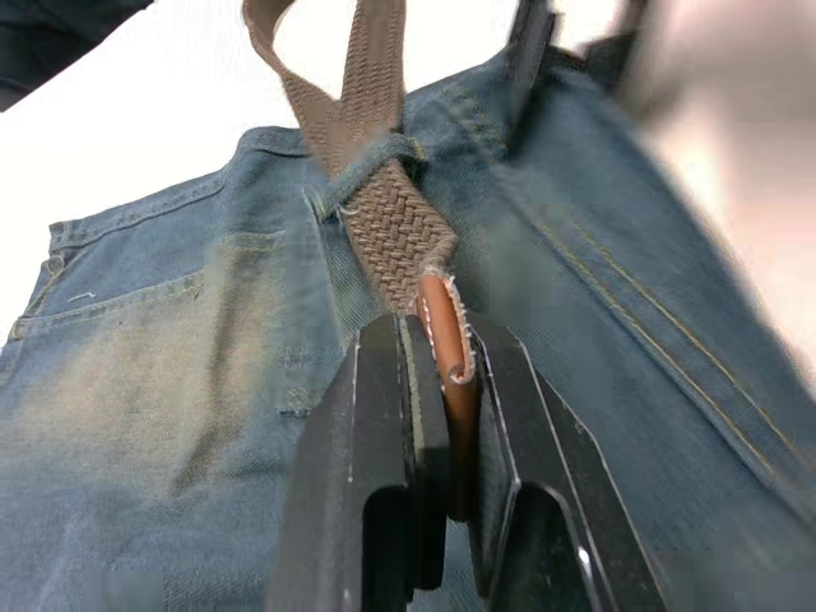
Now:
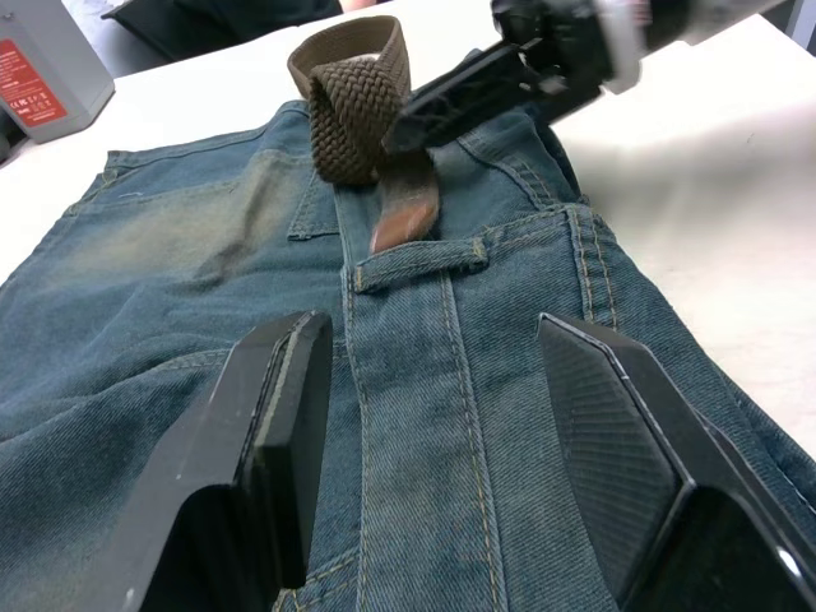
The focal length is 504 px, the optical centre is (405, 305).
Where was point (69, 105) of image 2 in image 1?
out of view
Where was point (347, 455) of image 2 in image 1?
hidden
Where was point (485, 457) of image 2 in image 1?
hidden
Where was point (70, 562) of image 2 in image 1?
out of view
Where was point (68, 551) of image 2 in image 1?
out of view
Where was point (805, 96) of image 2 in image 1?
out of view
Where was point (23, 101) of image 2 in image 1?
out of view
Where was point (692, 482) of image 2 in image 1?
on the gripper
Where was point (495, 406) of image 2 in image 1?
hidden
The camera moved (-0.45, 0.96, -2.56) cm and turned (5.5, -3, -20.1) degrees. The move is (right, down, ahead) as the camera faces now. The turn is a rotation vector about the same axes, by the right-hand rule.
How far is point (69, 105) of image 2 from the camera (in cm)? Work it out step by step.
Match in image 1: out of view, so can't triangulate
Depth by eye: about 50.7 cm
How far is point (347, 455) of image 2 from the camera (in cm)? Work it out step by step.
Match in image 1: hidden, so can't triangulate
Depth by eye: about 18.2 cm
